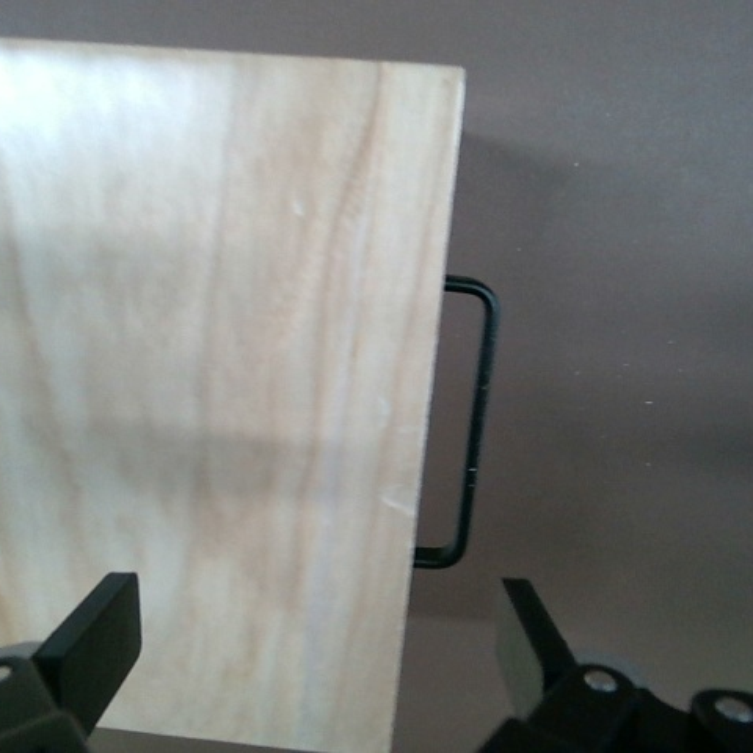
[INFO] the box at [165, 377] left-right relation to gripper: left
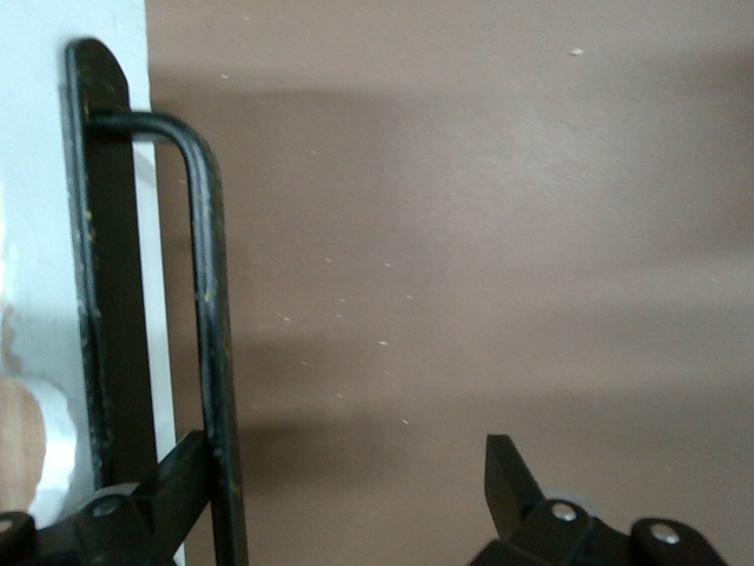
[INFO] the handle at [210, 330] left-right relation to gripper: left
